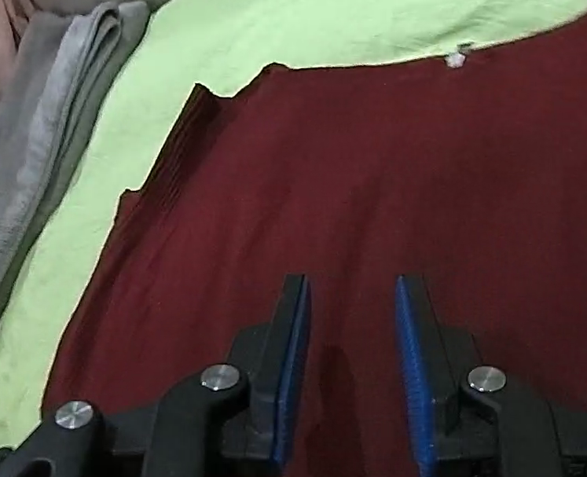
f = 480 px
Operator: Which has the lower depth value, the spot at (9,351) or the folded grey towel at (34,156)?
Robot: That would be the spot at (9,351).
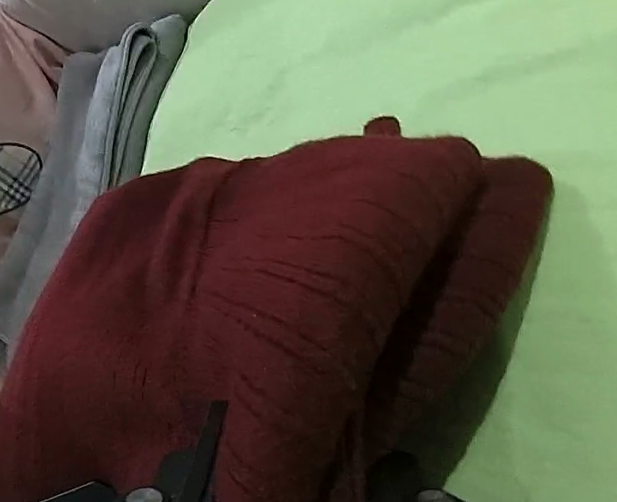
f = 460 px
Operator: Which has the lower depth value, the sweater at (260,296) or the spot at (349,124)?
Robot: That would be the sweater at (260,296).
